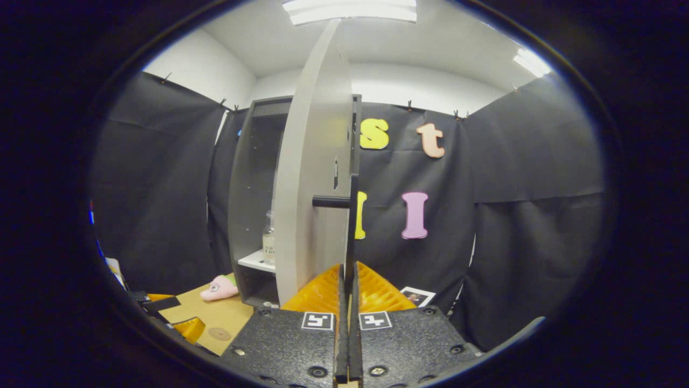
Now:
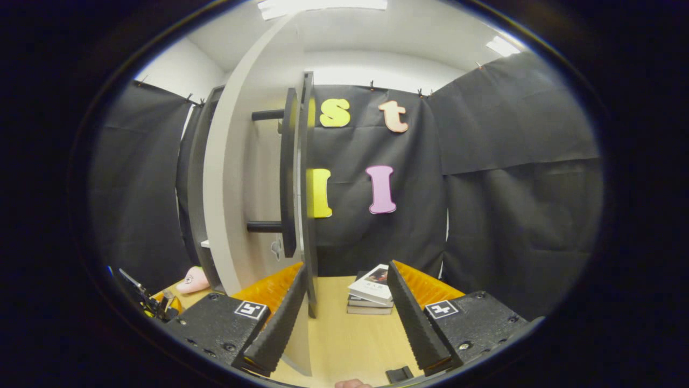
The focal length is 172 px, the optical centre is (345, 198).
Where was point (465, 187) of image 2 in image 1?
[495, 217]
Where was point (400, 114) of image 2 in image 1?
[437, 138]
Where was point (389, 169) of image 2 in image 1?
[425, 196]
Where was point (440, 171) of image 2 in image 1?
[472, 198]
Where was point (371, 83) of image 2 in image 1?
[409, 102]
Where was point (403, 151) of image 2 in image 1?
[439, 177]
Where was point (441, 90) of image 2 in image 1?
[477, 113]
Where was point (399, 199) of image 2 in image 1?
[431, 226]
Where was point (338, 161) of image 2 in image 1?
[375, 184]
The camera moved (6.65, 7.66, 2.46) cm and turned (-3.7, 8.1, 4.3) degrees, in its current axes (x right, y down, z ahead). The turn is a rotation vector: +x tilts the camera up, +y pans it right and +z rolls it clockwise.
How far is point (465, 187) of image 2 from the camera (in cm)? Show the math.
Same point in image 1: (495, 217)
Lens distortion: too large to triangulate
Depth ≈ 81.2 cm
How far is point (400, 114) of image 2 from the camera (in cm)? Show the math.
Same point in image 1: (437, 138)
Lens distortion: too large to triangulate
Depth ≈ 95.8 cm
